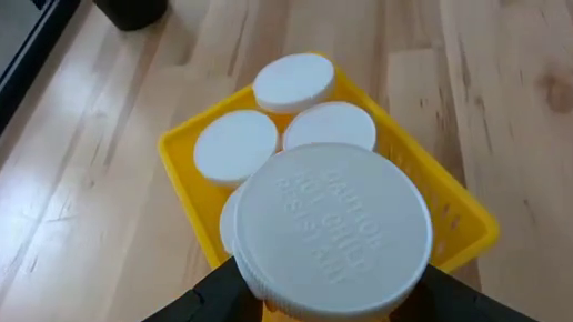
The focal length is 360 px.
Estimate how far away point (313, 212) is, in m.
0.083
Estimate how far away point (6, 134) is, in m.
0.343
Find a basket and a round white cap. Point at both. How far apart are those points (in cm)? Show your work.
Basket: at (464, 223), depth ≈ 15.1 cm
Round white cap: at (238, 142), depth ≈ 18.5 cm
Difference in the image plane ≈ 10.8 cm
Depth difference = 18.5 - 15.1 = 3.4 cm
Total distance = √(difference in the image plane² + depth difference²) = √(10.8² + 3.4²) = 11.3 cm
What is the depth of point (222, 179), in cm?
17.5
